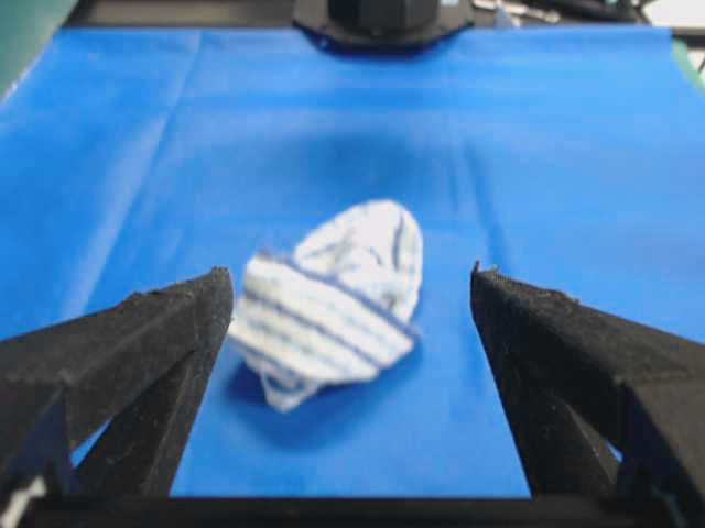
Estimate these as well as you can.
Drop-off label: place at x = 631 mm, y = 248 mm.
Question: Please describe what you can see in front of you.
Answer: A crumpled white cloth with dark stripes lies on a bright blue surface that looks like a sheet or covering. Two dark gripper fingers reach in from the left and right sides of the view. Some dark equipment and other items are partly visible along the far edge.

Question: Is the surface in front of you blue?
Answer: Yes, the surface is bright blue.

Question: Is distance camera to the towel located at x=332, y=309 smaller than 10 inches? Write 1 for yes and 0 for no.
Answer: 0

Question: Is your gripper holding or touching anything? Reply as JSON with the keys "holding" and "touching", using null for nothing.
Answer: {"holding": null, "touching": null}

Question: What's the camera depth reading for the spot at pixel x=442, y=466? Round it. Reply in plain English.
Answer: About 15 inches from the camera.

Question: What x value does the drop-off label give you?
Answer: The label gives an x value of 631 mm.

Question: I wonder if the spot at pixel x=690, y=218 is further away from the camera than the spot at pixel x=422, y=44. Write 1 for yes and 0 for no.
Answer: 0

